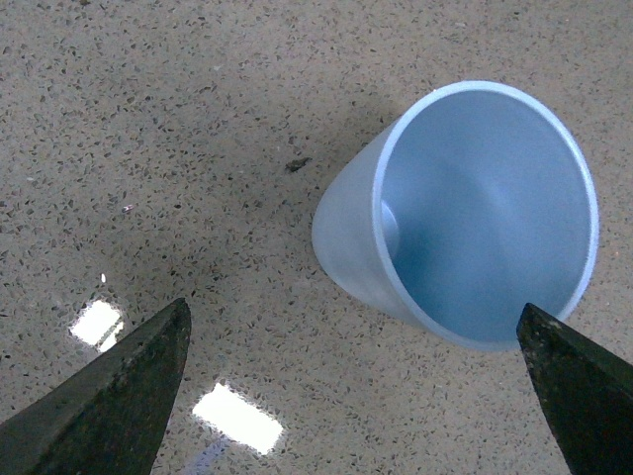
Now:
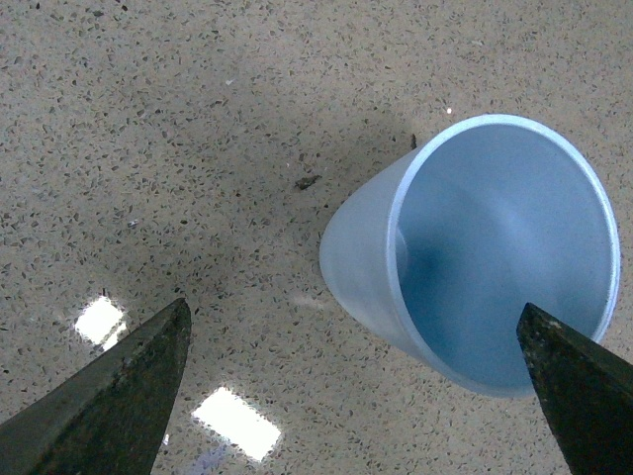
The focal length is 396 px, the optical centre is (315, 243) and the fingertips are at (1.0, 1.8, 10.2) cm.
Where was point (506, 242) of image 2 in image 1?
[491, 212]
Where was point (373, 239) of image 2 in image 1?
[358, 207]
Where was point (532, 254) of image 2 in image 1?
[516, 223]
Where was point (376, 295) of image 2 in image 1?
[367, 266]
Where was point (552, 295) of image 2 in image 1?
[535, 261]
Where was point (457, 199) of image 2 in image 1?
[441, 171]
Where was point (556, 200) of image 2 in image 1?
[536, 168]
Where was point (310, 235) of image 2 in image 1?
[302, 216]
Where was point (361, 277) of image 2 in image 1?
[352, 250]
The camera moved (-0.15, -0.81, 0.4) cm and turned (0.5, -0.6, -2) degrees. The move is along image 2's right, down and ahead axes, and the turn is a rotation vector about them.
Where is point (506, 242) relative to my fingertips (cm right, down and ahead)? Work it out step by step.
Same point in image 1: (491, 212)
Lens distortion: small
Corrected for the turn = (491, 212) rotated by (-0.5, 0.6, 2) degrees = (497, 222)
Disparity in y = 222 - 242 = -20 px
Pixels from centre = 222 - 243 = -21 px
Depth = (focal length * move down - pixels from centre * move ahead) / disparity = (396 * (-0.81) - (-21) * 0.4) / (-20) = (-320.76 - (-8.4)) / (-20) = -312.36 / (-20) = 15.6 cm
Right of the camera = (x - centre x) * depth / focal length = (506 - 315) * 15.6 / 396 = 7.5 cm
Down from the camera = (y - centre y) * depth / focal length = (242 - 243) * 15.6 / 396 = 0.0 cm
From the fingertips = (right, down, depth) - fingertips = (7.5, 0.0, 15.6) - (1.0, 1.8, 10.2) = (6.5, -1.8, 5.4) cm
Is that point where the fingertips would close? no
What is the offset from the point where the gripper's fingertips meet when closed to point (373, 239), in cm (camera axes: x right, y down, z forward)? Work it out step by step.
Same point in image 1: (358, 207)
Lens distortion: small
Corrected for the turn = (358, 207) rotated by (-0.5, 0.6, 2) degrees = (363, 212)
Disparity in y = 212 - 239 = -27 px
Pixels from centre = 212 - 243 = -31 px
Depth = (focal length * move down - pixels from centre * move ahead) / disparity = (396 * (-0.81) - (-31) * 0.4) / (-27) = (-320.76 - (-12.4)) / (-27) = -308.36 / (-27) = 11.4 cm
Right of the camera = (x - centre x) * depth / focal length = (373 - 315) * 11.4 / 396 = 1.7 cm
Down from the camera = (y - centre y) * depth / focal length = (239 - 243) * 11.4 / 396 = -0.1 cm
From the fingertips = (right, down, depth) - fingertips = (1.7, -0.1, 11.4) - (1.0, 1.8, 10.2) = (0.7, -1.9, 1.2) cm
Is that point where the fingertips would close? no
